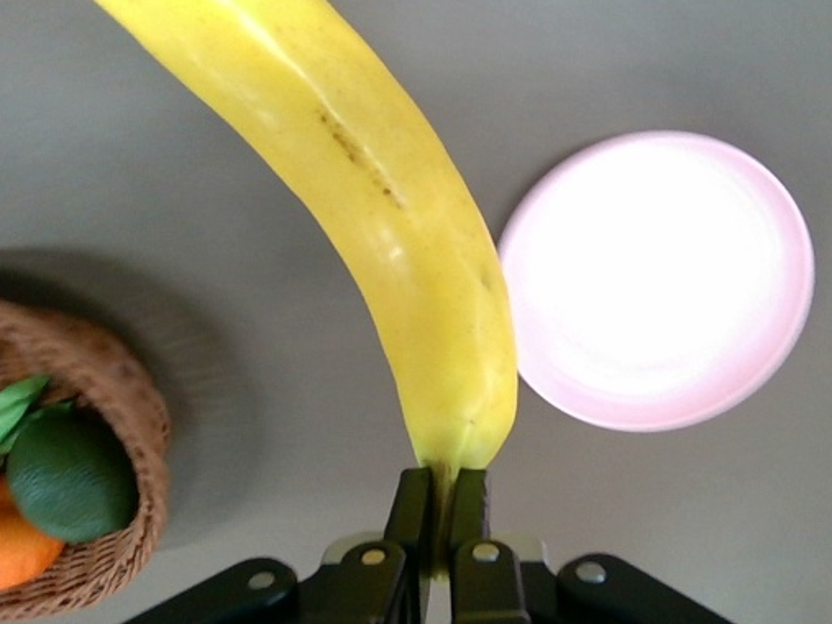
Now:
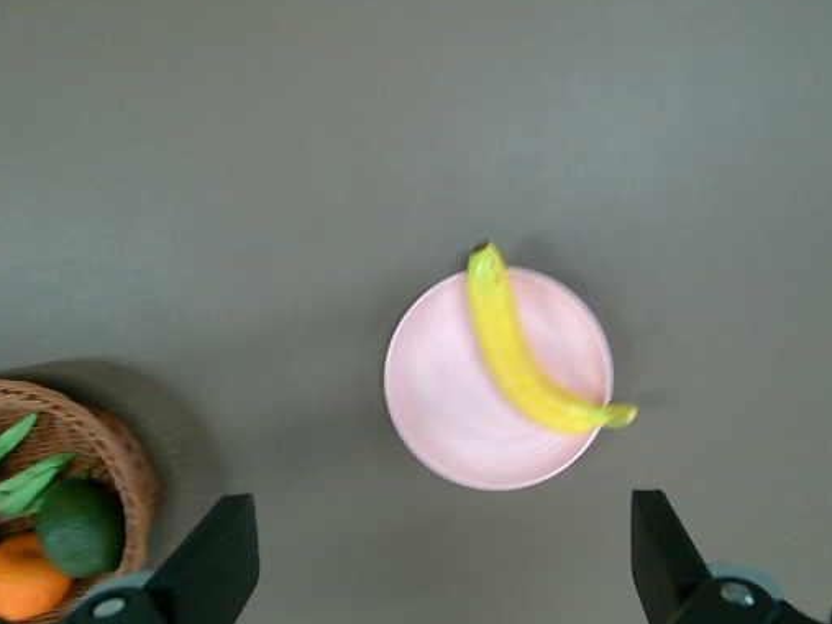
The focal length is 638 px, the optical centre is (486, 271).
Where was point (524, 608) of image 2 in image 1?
[641, 554]
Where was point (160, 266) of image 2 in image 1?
[147, 110]
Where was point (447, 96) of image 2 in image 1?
out of view
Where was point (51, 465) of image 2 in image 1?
[17, 397]
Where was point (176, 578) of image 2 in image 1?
on the gripper
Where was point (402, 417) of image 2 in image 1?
[520, 340]
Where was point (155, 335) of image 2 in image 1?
[148, 214]
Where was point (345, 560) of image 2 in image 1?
hidden
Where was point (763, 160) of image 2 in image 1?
out of view
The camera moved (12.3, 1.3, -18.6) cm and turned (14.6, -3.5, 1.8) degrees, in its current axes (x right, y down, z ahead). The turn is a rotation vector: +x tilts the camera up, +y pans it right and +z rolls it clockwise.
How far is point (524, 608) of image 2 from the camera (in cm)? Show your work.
In image 1: (641, 554)
Lens distortion: small
Corrected for the turn = (641, 554) rotated by (-14.6, 3.5, -1.8) degrees = (727, 780)
Shift in x = 727 − 524 = 203 px
Pixels from centre = 727 − 486 = 241 px
Depth = (focal length × move right − pixels from centre × move ahead) / shift = (638 × 12.3 − 241 × (-18.6)) / 203 = (7847.4 − (-4482.6)) / 203 = 12330 / 203 = 60.7 cm
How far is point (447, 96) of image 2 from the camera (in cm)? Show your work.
In image 1: out of view, so can't triangulate
Estimated depth ≈ 56.0 cm
